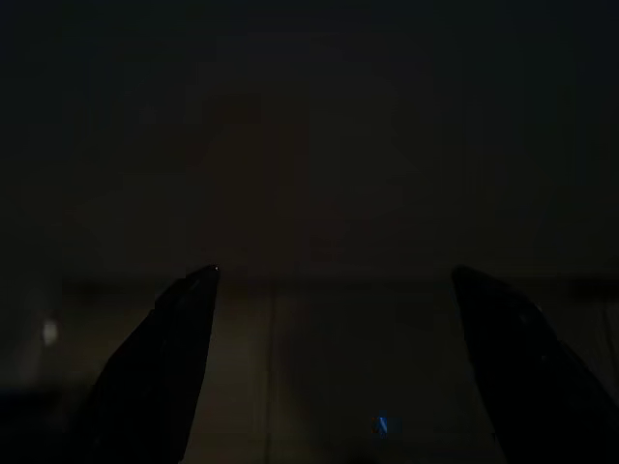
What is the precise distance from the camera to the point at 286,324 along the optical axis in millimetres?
702

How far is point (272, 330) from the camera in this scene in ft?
2.293

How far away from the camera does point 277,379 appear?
67.0 cm

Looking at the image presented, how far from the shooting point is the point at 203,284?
97 millimetres

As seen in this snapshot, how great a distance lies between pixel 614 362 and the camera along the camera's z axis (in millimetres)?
607

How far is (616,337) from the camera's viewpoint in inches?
24.32
